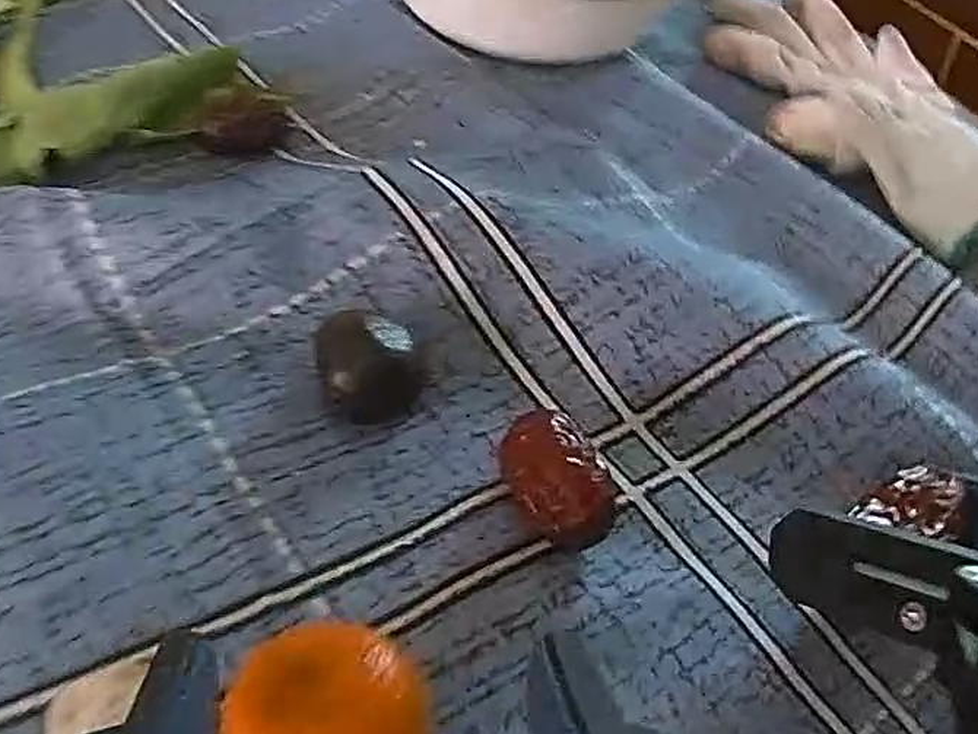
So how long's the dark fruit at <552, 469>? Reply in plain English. At its longest, the dark fruit at <552, 469> measures roughly 0.029 m.
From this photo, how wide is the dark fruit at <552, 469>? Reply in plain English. The real-world width of the dark fruit at <552, 469> is close to 0.019 m.
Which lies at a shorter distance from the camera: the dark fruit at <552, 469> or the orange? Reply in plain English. From the camera's viewpoint, the closer of the dark fruit at <552, 469> and the orange is the orange.
